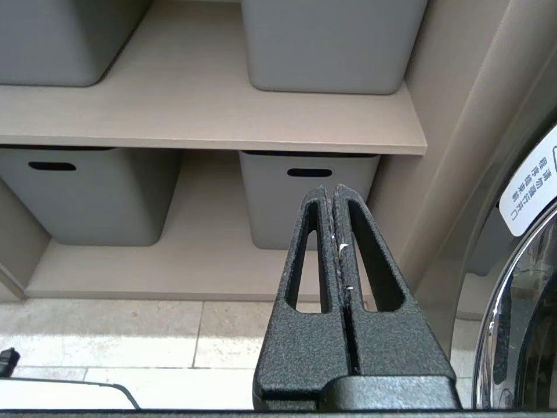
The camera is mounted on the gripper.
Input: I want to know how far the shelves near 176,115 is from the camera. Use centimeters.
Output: 52.3 cm
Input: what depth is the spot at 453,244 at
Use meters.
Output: 0.424 m
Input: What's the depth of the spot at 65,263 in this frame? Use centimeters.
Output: 83.0 cm
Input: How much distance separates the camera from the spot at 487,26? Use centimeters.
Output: 33.7 cm
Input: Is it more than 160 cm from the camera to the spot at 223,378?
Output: no
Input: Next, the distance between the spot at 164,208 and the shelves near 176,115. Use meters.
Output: 0.407 m
